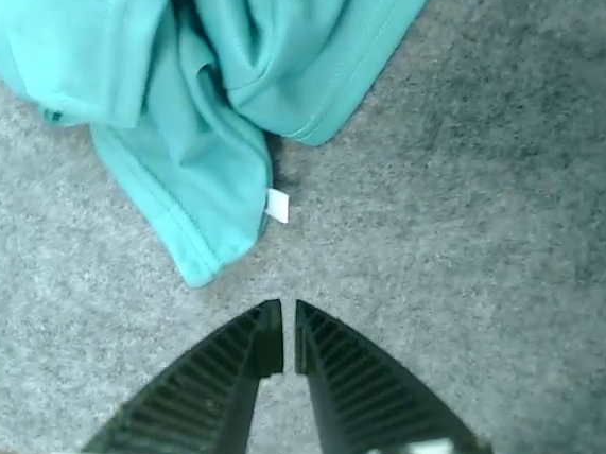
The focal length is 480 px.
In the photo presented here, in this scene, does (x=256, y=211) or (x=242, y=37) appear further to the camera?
(x=256, y=211)

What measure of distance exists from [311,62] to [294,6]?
1.07 inches

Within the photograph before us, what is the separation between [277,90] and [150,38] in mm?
55

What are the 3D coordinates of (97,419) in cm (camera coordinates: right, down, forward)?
(-11.8, 11.0, 27.5)

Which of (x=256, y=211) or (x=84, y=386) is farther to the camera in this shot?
(x=84, y=386)

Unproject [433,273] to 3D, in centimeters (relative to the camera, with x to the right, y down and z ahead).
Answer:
(6.4, 2.3, 23.5)

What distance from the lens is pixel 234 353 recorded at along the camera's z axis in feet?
0.359

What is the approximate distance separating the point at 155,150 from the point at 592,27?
201 mm

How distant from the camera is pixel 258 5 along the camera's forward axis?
7.16 inches

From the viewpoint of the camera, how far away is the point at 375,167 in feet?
0.744

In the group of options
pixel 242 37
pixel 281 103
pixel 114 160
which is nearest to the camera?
pixel 242 37

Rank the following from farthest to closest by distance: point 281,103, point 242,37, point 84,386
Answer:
point 84,386 > point 281,103 > point 242,37

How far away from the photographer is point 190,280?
8.96 inches

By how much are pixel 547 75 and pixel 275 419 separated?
216mm

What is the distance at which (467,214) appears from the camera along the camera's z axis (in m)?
0.227

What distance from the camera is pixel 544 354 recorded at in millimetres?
236

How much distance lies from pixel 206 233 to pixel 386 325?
0.102 meters

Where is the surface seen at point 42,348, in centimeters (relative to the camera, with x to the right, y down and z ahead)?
(-14.4, 6.8, 26.8)

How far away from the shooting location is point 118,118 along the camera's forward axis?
203 millimetres

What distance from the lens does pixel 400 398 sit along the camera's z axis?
0.093 meters

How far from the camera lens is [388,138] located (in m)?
0.223

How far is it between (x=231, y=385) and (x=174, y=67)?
5.23 inches

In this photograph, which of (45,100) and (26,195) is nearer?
(45,100)
